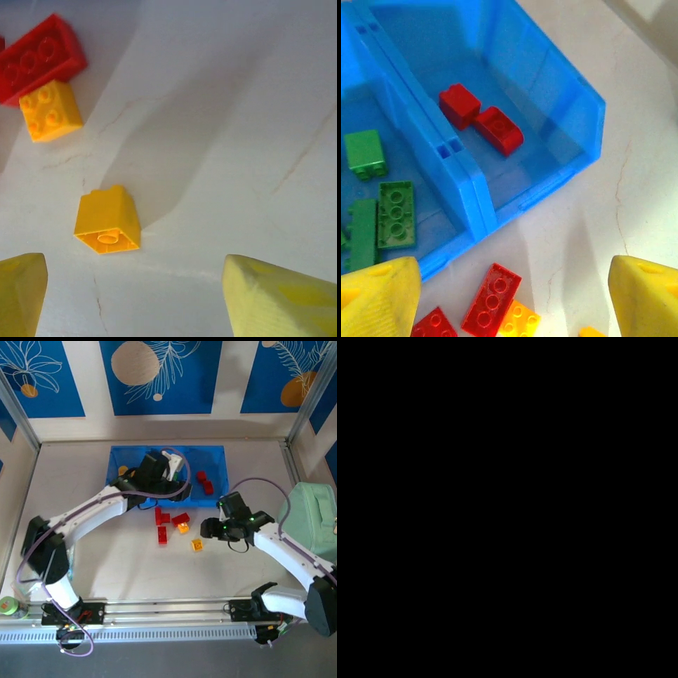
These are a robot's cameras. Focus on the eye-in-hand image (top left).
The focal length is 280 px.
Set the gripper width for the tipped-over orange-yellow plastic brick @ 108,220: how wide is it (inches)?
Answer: 1.6 inches
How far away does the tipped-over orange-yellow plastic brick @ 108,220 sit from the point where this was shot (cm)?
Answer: 16.3 centimetres
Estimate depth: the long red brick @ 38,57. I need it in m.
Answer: 0.176 metres
